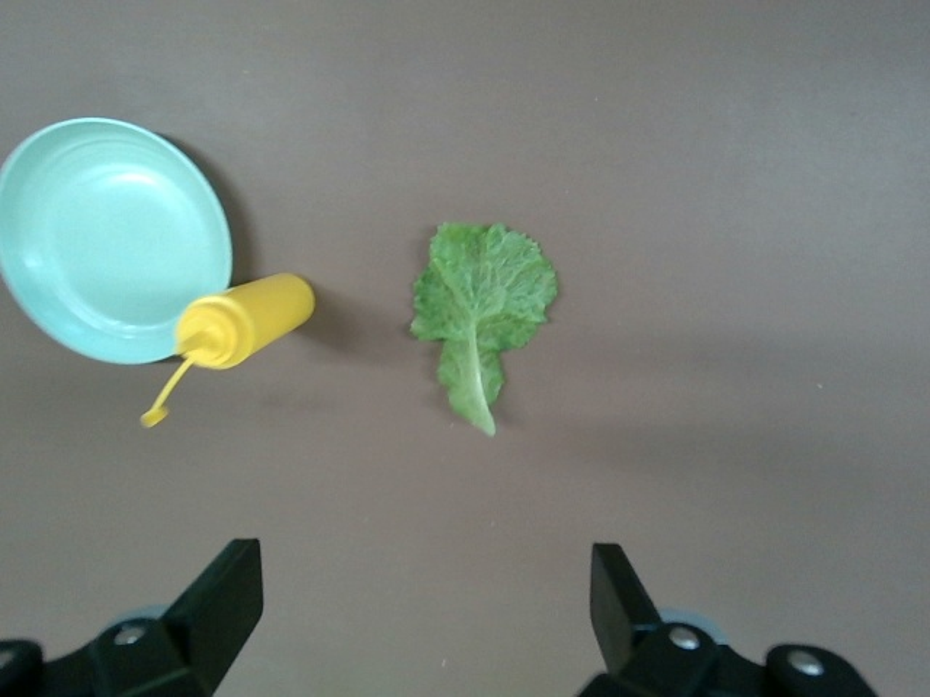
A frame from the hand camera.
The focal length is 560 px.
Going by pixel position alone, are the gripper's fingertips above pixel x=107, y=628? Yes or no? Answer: Yes.
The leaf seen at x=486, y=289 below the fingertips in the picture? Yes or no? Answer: No.
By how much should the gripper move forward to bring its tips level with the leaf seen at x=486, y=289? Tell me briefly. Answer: Something like 309 mm.
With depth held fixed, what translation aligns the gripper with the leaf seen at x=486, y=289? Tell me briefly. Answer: 28 mm to the right and 75 mm up, then it's aligned.
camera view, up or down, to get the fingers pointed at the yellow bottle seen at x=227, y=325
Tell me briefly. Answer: Direction: up.
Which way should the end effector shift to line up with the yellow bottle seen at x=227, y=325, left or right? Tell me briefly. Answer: Left!
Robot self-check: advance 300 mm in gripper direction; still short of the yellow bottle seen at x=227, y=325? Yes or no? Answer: No.
